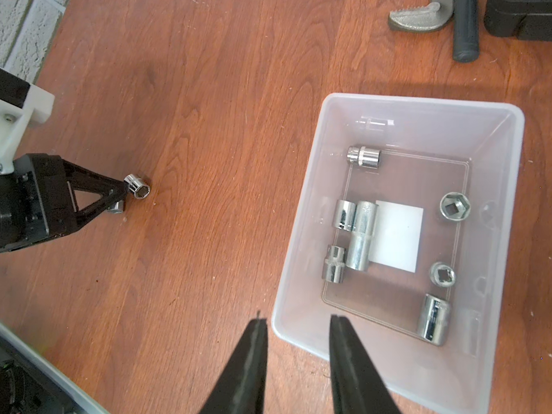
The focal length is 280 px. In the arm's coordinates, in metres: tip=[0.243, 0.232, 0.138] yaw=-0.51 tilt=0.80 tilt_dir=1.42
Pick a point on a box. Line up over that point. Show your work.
Box: at (515, 141)
Spot straight below the gripper: (358, 295)
Offset right in the image ≈ 0.093 m
Offset up in the image ≈ 0.080 m
Image right, in the arm's axes = (cos(yaw), sin(yaw)) = (cos(-0.51), sin(-0.51)) = (0.873, -0.488)
Image up, in the arm's axes = (-sin(yaw), cos(yaw)) = (0.488, 0.873)
Move = offset right × image right + offset up × image up = 0.093 × (0.873, -0.488) + 0.080 × (0.488, 0.873) = (0.120, 0.024) m
New position = tip + move = (0.243, 0.232) + (0.120, 0.024) = (0.363, 0.256) m
Distance to move = √(0.120² + 0.024²) = 0.122 m
Lined up to begin with (within 0.02 m)? 0.122 ≥ 0.02, so no
